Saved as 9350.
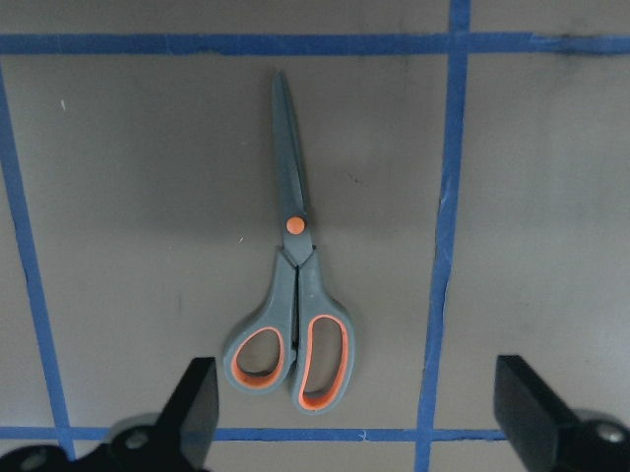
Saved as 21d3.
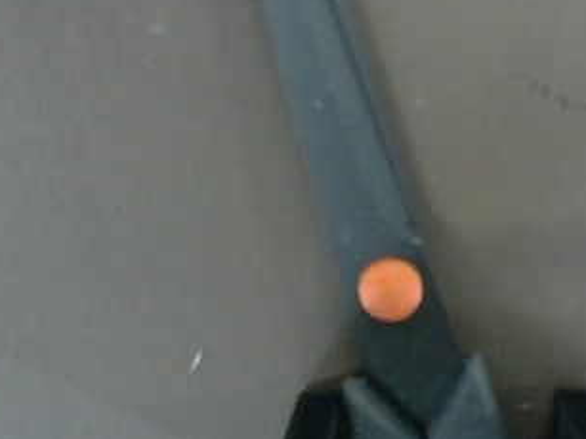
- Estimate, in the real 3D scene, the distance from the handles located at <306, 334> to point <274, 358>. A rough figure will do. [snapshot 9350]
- about 3 centimetres
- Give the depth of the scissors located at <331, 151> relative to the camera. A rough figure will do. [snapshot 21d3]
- about 14 centimetres
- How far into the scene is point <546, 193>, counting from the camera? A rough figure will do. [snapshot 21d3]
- about 14 centimetres
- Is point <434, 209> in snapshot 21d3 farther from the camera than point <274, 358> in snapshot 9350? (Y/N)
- N
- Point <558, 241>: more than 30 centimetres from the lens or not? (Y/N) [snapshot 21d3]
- N
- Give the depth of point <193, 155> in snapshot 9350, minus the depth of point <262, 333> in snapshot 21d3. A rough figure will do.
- 10 centimetres
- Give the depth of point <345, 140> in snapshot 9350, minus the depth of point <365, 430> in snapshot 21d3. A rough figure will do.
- 10 centimetres
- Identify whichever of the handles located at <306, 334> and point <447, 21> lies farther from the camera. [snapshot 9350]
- the handles located at <306, 334>
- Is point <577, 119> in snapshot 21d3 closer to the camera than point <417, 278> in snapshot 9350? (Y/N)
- Y
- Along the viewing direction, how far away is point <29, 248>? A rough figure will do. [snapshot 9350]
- about 26 centimetres
